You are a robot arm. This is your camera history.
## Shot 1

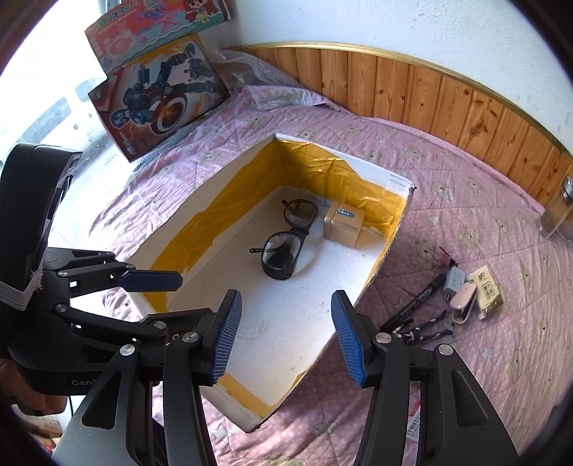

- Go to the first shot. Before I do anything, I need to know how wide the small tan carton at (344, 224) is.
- 2.1 in
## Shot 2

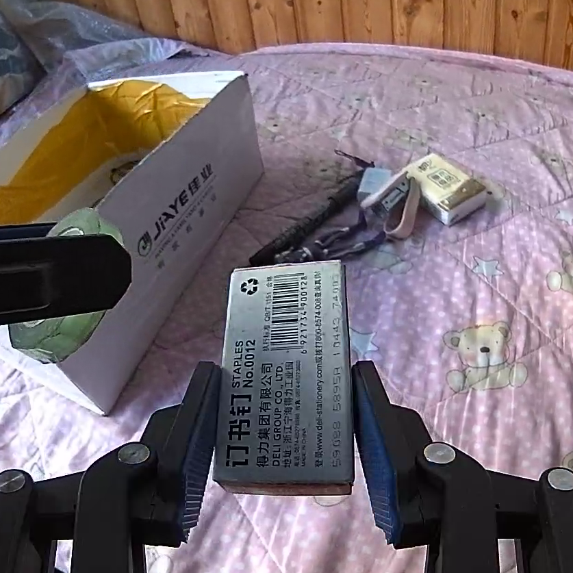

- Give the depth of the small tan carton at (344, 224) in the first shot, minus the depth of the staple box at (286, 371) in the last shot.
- 7.3 in
